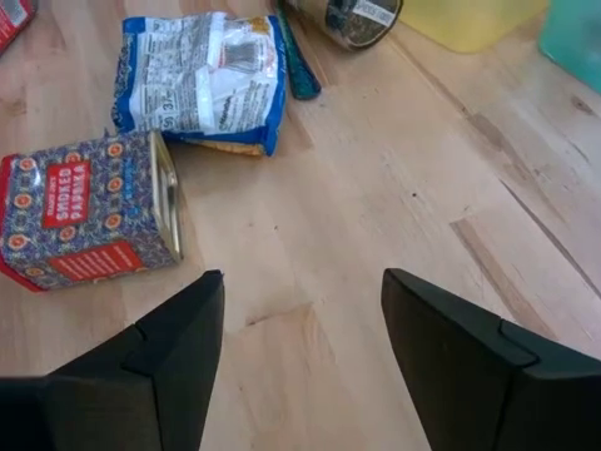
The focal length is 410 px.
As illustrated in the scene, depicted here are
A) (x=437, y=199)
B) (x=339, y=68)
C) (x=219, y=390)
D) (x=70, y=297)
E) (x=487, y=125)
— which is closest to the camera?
(x=219, y=390)

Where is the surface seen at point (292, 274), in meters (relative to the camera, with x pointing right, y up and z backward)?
(-0.005, -0.026, -0.214)

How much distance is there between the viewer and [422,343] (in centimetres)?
9.3

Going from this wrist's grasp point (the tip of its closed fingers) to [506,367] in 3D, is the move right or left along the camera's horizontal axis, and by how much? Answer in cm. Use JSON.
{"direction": "right", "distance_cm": 2.9}

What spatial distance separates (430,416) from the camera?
0.093m

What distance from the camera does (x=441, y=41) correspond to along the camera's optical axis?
306 millimetres

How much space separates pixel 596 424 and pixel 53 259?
19.6cm

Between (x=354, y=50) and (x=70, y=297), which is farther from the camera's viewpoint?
(x=354, y=50)

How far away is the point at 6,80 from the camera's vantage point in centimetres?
29.8

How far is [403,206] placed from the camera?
0.774 feet

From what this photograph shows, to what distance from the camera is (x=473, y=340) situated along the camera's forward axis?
0.244 ft

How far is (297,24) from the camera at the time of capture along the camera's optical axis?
32.6cm

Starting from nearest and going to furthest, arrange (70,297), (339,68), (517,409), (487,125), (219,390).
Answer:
1. (517,409)
2. (219,390)
3. (70,297)
4. (487,125)
5. (339,68)

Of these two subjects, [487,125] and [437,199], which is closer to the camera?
[437,199]

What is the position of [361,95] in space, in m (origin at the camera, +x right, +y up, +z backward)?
(0.041, 0.089, -0.283)

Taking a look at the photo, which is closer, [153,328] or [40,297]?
[153,328]

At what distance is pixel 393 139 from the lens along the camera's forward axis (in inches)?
10.29

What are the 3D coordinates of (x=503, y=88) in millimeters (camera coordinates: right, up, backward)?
(138, 93, -284)

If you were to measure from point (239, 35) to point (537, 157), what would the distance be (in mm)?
202

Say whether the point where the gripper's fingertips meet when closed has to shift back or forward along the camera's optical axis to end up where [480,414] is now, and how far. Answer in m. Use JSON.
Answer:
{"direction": "back", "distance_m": 0.036}

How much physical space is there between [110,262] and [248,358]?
8.1 centimetres

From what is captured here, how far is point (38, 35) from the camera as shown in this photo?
327 mm

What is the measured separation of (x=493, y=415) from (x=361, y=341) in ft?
0.420

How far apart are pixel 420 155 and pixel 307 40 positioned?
136 millimetres

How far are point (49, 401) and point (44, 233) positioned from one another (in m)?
0.173

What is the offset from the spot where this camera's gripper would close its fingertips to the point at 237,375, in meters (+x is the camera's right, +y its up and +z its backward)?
(-0.033, -0.052, -0.078)

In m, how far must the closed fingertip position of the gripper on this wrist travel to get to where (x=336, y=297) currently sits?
0.101
